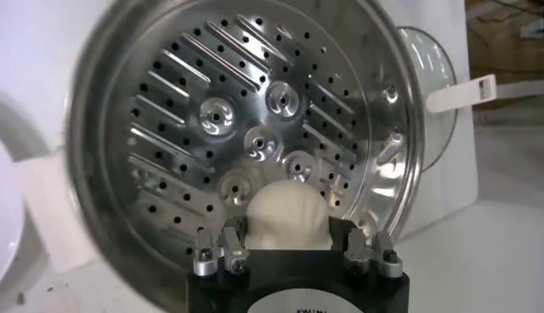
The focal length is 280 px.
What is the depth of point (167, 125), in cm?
25.1
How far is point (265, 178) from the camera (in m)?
0.289
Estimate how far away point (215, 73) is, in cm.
26.2
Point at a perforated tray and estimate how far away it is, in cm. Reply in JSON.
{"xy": [230, 128], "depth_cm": 27.1}
